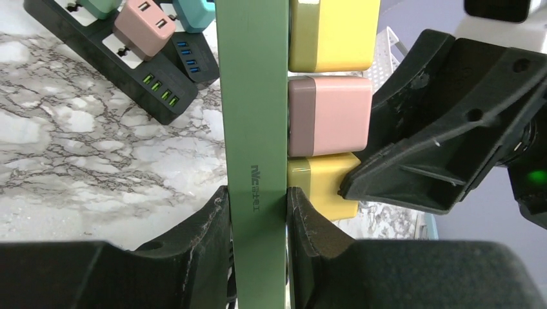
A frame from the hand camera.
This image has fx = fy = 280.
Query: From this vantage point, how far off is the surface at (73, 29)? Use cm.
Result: 24.1 centimetres
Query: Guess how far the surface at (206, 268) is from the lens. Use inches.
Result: 3.0 inches
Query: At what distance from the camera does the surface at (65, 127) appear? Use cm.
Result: 24.2 centimetres
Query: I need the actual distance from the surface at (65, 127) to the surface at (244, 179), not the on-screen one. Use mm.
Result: 206 millimetres
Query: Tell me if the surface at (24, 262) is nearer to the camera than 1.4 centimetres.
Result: No
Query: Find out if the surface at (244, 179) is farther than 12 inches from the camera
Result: No
